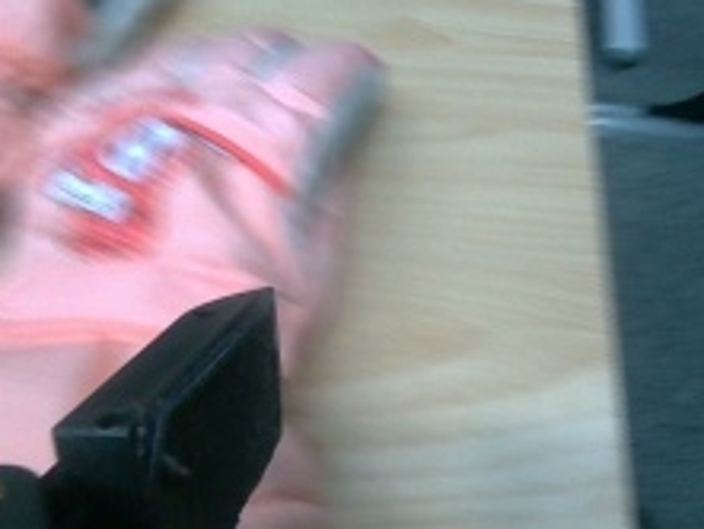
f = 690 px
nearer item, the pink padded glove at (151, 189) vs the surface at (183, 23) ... The pink padded glove at (151, 189)
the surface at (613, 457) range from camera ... 0.180m
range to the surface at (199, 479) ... 0.074m
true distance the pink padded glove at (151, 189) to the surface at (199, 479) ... 0.125m
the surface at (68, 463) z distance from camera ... 0.066m
